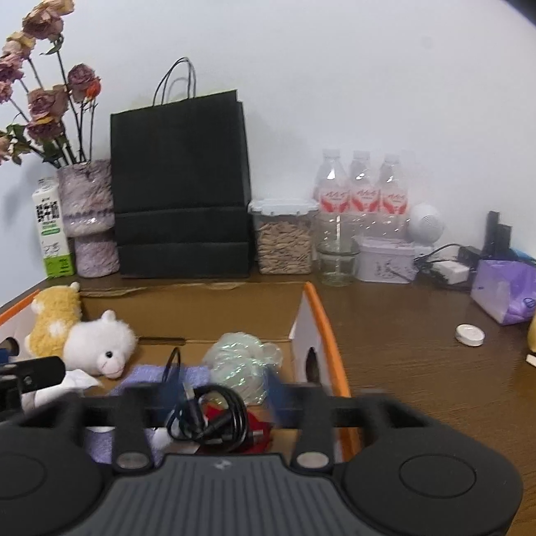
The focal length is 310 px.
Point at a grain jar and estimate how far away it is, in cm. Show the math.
Position in the image: (281, 222)
Edges: (255, 236), (311, 236)
Span in pixels = 311 - 255 = 56 px
True span ≈ 9.6 cm
Distance from the camera = focal length · true span / span in pixels = 310 · 9.6 / 56 = 53.1 cm
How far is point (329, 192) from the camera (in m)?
0.515
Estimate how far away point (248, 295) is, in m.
0.316
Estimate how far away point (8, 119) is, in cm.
59.3
